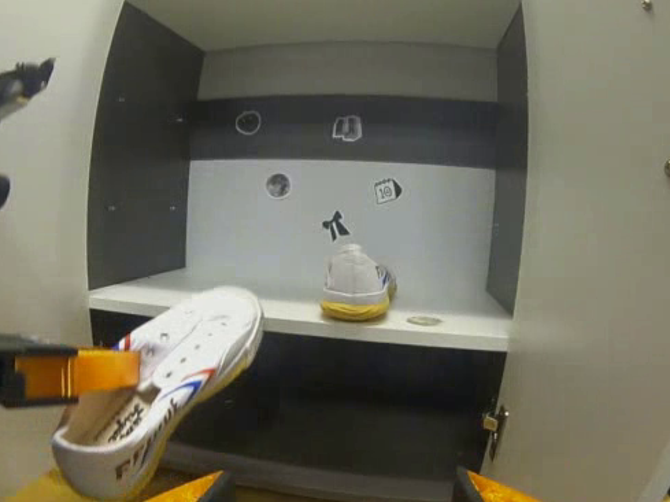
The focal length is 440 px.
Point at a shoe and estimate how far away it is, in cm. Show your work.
Pixel: (361, 283)
Edge pixels: (326, 278), (395, 289)
Apparent size = √((395 − 326)² + (289 − 278)²) = 70 px
Physical size ≈ 6.9 cm
Depth = focal length × physical size ÷ apparent size = 440 × 6.9 ÷ 70 = 43.4 cm
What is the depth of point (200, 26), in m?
0.502
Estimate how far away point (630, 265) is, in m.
0.179
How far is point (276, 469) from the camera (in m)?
0.447
